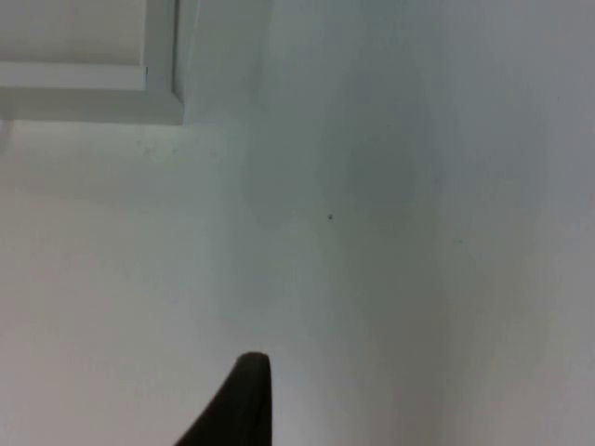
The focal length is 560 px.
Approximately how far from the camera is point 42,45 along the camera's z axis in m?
0.343

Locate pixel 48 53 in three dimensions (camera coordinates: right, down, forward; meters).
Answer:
(-0.148, -0.111, 0.342)

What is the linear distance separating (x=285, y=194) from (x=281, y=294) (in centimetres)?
5.7

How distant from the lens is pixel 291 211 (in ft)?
1.067

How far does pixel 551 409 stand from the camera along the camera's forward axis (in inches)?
12.09

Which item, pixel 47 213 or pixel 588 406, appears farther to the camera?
pixel 47 213

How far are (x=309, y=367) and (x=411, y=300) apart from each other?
6.8cm

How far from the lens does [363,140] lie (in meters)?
0.330

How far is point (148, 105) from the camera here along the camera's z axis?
297 millimetres

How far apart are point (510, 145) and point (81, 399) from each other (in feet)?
0.918

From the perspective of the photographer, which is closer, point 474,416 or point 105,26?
point 474,416

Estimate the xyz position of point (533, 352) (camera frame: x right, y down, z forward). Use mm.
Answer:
(129, 62, 311)

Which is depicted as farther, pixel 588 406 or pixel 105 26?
pixel 105 26

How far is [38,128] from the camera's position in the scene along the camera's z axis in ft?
1.102

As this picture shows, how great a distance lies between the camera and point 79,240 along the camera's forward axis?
326 mm

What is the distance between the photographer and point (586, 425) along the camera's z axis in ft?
1.003

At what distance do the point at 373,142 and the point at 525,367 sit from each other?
15.1 cm

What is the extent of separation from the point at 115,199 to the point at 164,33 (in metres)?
0.103

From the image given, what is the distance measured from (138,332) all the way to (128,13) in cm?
19.1

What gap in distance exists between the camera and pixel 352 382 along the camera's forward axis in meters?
0.311

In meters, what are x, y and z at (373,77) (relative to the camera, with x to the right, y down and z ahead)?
(0.045, -0.096, 0.336)
